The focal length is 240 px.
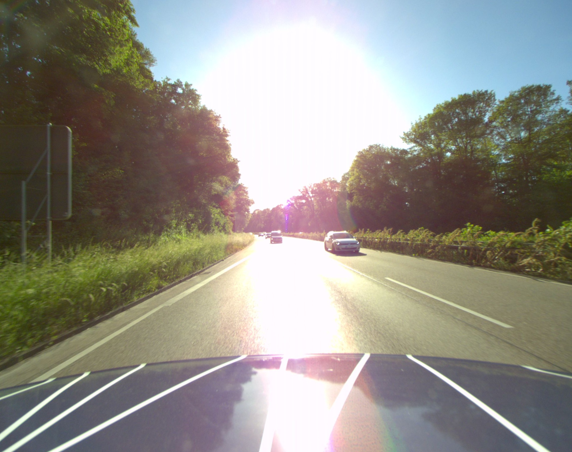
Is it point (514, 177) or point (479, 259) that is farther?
point (514, 177)

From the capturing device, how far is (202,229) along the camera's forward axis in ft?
81.8

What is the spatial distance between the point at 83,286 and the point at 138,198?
36.6ft

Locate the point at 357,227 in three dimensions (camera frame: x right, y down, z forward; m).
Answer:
(20.37, 0.47, 68.09)

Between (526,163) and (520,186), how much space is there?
5637 mm

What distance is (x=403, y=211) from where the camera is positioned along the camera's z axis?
50833 millimetres

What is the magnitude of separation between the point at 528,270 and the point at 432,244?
15.8ft

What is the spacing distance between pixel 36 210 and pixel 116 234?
5.02 m

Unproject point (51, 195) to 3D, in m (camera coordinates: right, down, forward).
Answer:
(-5.26, -0.67, 5.40)

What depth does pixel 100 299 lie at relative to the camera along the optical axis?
4.95 metres

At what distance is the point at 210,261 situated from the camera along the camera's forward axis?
1235 cm

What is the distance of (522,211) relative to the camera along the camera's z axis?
30017mm

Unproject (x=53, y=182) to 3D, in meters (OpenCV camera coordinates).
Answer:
(-5.20, -0.96, 5.40)

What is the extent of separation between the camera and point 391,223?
5742cm

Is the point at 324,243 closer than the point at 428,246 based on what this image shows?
No

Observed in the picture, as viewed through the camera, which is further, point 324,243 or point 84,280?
point 324,243

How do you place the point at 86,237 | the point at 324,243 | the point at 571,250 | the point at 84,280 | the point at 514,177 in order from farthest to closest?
1. the point at 514,177
2. the point at 324,243
3. the point at 86,237
4. the point at 571,250
5. the point at 84,280

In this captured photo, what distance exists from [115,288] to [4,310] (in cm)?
222

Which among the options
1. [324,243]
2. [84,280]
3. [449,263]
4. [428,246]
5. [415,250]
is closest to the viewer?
[84,280]

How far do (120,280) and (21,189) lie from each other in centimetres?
259

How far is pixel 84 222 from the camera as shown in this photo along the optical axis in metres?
9.06

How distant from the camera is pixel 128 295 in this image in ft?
18.7

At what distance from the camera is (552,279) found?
6.71 m
